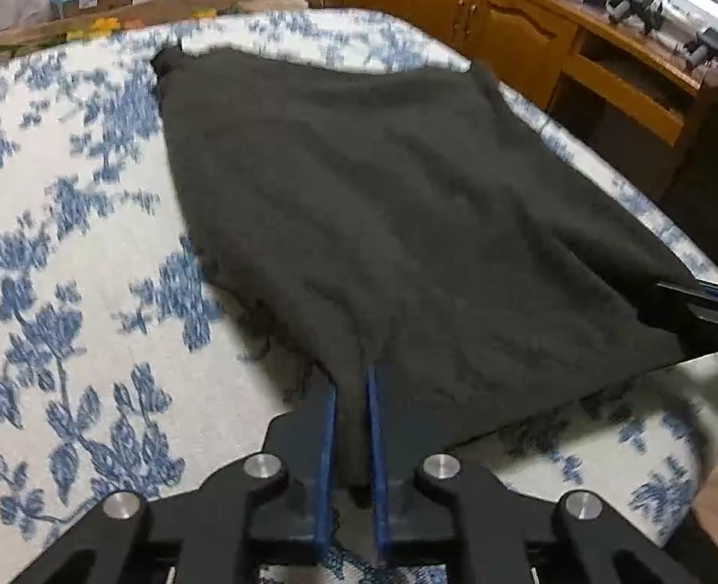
Say which is more distant from the camera: the point at <463, 231> or the point at <445, 121>.
point at <445, 121>
how far apart the point at <286, 406> and the point at <565, 529>
I need it in inches. Just the number.
4.0
What distance separates the point at <286, 406> from the camera? I need it in inches. Just the number.
5.8
Has the point at <460, 325> got more than 4 inches of space between it and the camera? True or false?
true
